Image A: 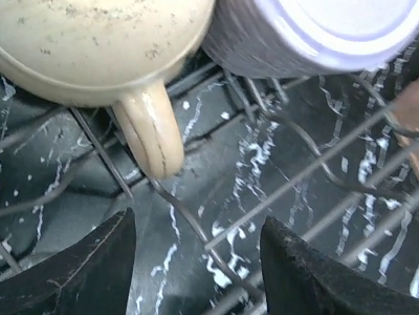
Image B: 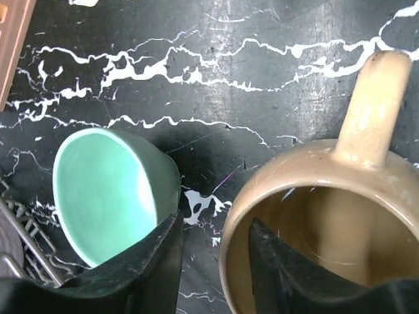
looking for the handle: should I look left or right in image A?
left
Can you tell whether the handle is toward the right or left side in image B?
right
